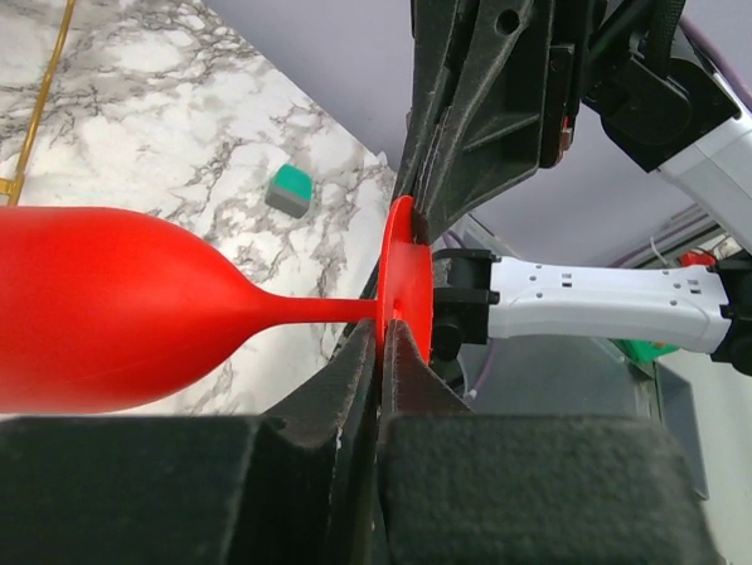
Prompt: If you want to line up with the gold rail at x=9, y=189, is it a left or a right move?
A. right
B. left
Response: B. left

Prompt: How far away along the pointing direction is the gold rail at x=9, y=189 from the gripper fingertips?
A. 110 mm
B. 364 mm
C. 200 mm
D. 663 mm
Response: C. 200 mm

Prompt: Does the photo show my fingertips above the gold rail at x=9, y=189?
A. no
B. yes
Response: A. no

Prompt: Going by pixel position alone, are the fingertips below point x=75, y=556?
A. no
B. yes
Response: A. no

